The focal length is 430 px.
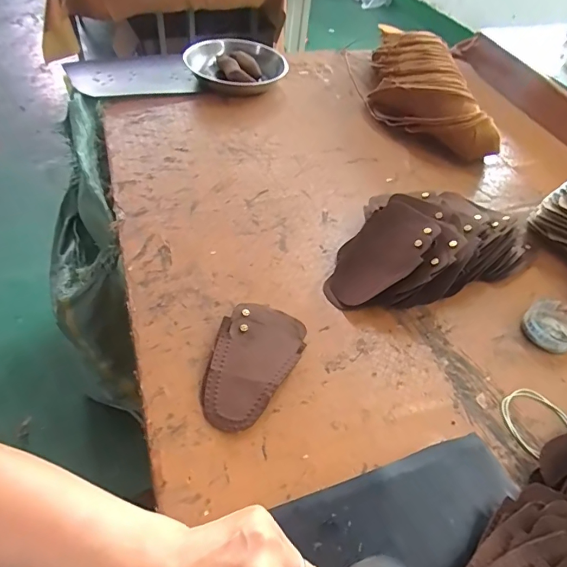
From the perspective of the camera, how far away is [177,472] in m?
0.390

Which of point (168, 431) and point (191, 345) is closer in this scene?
point (168, 431)

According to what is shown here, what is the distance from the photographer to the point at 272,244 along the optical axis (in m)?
0.594

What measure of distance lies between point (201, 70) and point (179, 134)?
0.774 feet

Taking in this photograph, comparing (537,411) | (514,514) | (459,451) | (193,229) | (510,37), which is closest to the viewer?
(514,514)

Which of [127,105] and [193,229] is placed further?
[127,105]

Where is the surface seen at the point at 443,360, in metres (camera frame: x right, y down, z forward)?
(0.185, 0.089, 0.499)

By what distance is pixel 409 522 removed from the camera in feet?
1.212

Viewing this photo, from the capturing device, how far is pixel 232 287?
534mm

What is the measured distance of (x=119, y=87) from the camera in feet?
2.780

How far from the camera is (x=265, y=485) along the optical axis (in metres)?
0.391

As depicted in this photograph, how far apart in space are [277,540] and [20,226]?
4.932ft

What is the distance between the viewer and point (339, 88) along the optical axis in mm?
904

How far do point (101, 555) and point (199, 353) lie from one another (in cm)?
21.8

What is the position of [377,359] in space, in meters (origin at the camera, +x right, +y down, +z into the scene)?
(0.106, 0.086, 0.489)

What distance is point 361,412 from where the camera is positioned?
447 millimetres

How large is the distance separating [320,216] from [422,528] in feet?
1.372

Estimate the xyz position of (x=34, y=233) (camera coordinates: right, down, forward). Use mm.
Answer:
(-818, -163, 1419)

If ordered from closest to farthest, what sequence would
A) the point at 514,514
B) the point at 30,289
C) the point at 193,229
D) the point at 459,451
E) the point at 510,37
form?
the point at 514,514 → the point at 459,451 → the point at 193,229 → the point at 510,37 → the point at 30,289

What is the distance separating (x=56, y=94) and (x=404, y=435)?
2.266m

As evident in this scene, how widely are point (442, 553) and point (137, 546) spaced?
0.801ft

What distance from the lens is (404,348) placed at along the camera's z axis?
1.650 ft

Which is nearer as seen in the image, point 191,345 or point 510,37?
point 191,345
